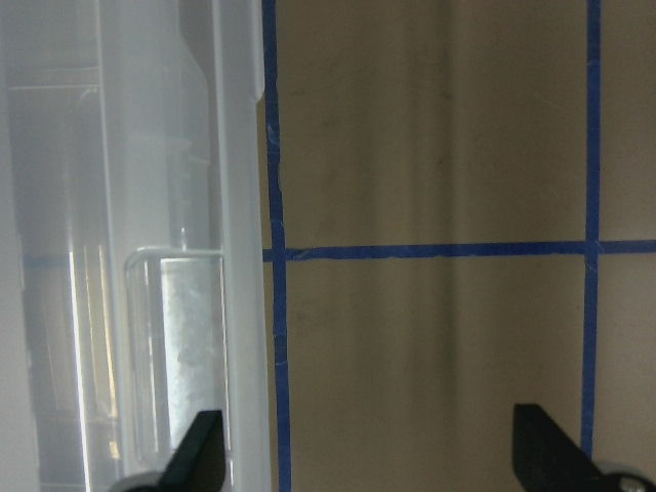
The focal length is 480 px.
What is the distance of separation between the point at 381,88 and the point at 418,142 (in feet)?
0.158

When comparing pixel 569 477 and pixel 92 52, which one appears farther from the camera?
pixel 92 52

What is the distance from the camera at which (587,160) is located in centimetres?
35.3

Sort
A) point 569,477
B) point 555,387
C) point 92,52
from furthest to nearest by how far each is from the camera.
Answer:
point 555,387
point 92,52
point 569,477

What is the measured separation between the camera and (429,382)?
370 millimetres

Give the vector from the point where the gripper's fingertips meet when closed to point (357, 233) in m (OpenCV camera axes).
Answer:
(0.009, -0.067, 0.200)

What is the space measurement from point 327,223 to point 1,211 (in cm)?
24.6

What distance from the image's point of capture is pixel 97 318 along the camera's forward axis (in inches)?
14.39

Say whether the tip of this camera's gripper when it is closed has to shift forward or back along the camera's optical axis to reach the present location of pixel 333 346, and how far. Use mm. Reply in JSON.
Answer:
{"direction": "forward", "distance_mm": 208}

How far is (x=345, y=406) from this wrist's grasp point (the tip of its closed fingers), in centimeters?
22.3

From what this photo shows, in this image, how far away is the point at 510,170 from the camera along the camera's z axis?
1.162ft

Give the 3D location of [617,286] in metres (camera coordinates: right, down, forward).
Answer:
(0.218, 0.031, 0.361)

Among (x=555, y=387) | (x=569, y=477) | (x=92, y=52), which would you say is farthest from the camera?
(x=555, y=387)

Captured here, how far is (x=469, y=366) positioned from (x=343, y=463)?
126mm

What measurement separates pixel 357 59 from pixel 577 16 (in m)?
0.162

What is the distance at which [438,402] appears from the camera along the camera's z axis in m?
0.371

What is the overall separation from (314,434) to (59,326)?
0.701ft

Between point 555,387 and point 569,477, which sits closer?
point 569,477

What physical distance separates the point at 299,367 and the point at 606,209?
261 mm

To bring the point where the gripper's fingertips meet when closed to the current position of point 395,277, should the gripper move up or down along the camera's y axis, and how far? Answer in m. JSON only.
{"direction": "up", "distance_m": 0.034}

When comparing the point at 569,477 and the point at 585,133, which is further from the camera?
the point at 585,133

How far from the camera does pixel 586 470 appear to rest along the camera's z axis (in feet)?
0.359

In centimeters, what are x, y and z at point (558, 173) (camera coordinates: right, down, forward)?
(16.9, -5.4, 35.4)

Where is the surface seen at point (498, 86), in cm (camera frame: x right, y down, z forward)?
(12.3, -11.7, 34.9)

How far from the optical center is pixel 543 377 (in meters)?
0.368

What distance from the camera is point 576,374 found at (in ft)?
1.207

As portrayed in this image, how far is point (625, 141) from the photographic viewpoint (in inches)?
13.83
